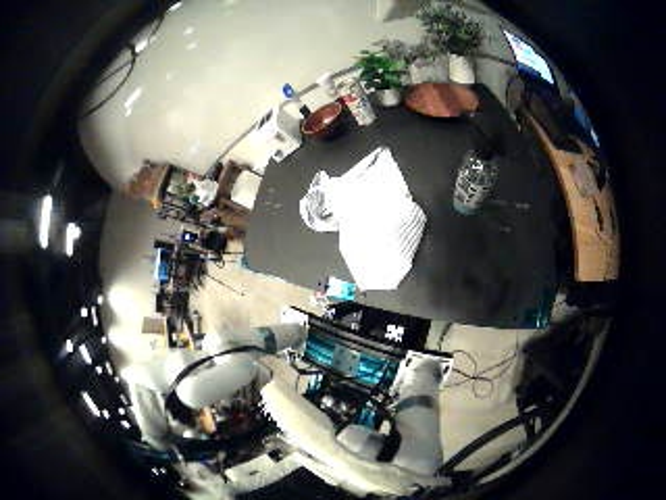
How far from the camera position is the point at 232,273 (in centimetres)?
238.4

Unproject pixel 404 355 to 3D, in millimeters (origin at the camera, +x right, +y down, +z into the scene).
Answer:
(200, 294, 350)

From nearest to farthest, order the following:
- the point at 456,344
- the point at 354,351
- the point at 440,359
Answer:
1. the point at 440,359
2. the point at 354,351
3. the point at 456,344

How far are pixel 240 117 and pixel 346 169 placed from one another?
96.4 cm

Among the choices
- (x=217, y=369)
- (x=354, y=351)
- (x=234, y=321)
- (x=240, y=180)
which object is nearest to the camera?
(x=217, y=369)

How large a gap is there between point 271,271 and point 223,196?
1081 millimetres

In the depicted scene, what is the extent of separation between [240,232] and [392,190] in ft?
6.830

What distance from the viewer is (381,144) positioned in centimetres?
43.9

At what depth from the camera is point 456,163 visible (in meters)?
0.307

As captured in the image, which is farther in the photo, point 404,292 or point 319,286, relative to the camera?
point 319,286

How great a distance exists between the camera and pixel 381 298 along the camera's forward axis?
0.352 m

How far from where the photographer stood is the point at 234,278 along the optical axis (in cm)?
232.3

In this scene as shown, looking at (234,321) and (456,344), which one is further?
(234,321)

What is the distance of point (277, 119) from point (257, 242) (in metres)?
0.574

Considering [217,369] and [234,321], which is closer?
[217,369]

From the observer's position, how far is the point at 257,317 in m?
1.805

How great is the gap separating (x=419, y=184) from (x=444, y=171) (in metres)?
0.078

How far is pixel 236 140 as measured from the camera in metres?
1.005

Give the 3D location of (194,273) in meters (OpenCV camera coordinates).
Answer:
(-3.487, 0.686, 3.178)

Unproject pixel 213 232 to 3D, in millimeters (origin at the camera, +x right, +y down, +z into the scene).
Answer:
(-2465, -310, 2807)

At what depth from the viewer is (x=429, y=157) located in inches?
13.76

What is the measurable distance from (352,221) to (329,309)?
0.341 metres

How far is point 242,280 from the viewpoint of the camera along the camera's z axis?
2.154m
